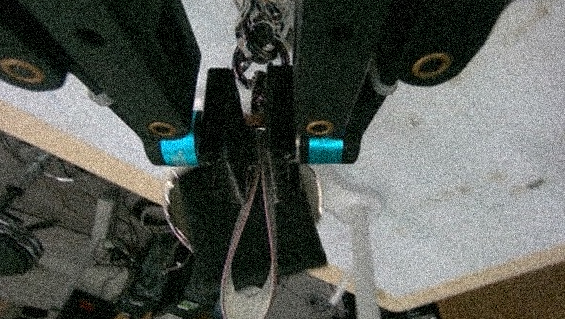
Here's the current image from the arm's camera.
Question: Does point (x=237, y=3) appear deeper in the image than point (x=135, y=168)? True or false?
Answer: false

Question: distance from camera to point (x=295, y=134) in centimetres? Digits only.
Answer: 9.1

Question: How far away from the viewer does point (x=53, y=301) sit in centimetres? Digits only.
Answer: 137.9

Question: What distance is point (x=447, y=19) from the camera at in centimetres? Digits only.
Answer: 4.8

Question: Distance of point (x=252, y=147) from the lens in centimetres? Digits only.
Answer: 11.5

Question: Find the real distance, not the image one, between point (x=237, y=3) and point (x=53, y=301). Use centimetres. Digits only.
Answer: 167.9

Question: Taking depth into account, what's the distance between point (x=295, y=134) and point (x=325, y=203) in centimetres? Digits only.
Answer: 28.4

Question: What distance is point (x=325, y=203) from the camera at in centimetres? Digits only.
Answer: 36.5

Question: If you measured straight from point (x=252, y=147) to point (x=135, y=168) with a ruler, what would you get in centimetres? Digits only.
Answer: 31.6

